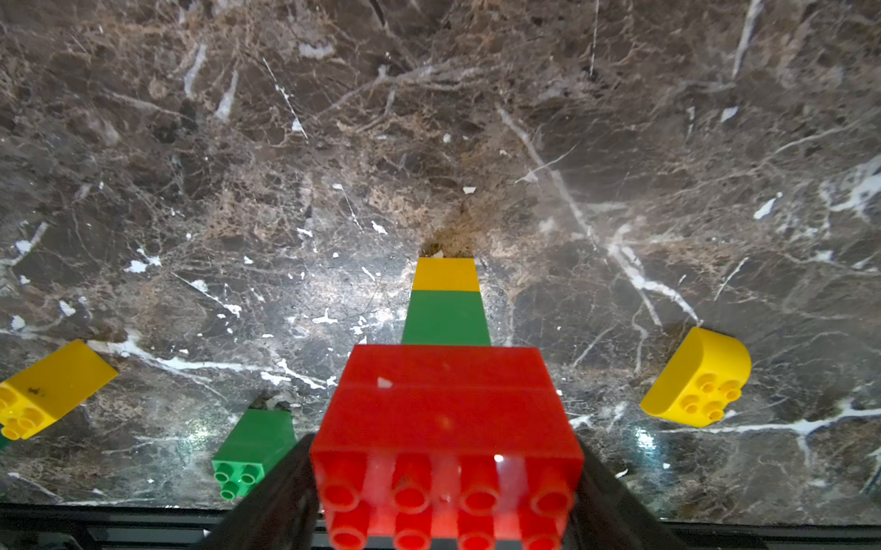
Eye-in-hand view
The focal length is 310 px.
**I'm the arm. In my wrist camera, how far is the small green brick located at column 445, row 314 above or below where I'm pointing? Answer in mm. A rough figure will do. Just the number. Use signs: + is up.**
17

**How far should I advance the hand so its fingertips are level with the small green brick located at column 445, row 314? Answer in mm. A rough figure will do. Just the number.**
44

